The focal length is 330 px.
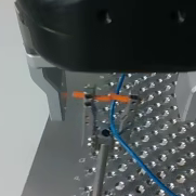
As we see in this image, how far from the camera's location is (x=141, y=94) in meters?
0.404

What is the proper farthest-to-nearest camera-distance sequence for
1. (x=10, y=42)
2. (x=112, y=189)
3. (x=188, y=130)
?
(x=10, y=42), (x=188, y=130), (x=112, y=189)

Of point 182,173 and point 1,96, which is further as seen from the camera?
point 1,96

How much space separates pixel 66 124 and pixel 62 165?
0.051m

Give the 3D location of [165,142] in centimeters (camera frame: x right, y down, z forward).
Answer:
(7.5, 4.9, 36.6)

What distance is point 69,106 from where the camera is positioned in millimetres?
387

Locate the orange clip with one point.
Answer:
[103, 98]

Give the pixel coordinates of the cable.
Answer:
(119, 140)

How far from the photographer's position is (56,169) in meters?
0.336

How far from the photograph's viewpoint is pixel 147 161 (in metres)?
0.347

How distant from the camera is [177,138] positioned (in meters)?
0.367

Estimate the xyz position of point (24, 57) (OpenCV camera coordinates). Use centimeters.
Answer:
(-9.7, -5.3, 43.4)

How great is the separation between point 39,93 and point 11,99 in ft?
0.109

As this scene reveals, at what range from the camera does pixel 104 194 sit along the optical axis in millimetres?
322

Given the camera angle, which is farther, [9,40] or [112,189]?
[9,40]

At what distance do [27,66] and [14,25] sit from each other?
0.276ft

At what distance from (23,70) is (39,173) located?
0.146 metres

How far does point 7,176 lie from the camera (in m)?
0.330

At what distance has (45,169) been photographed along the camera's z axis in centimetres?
33.5
